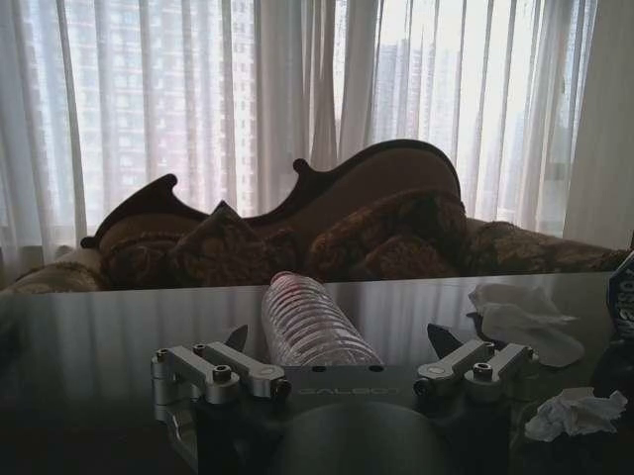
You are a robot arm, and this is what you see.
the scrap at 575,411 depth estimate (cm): 24
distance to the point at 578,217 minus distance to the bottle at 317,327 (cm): 191
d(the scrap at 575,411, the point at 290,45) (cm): 229
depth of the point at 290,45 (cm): 216
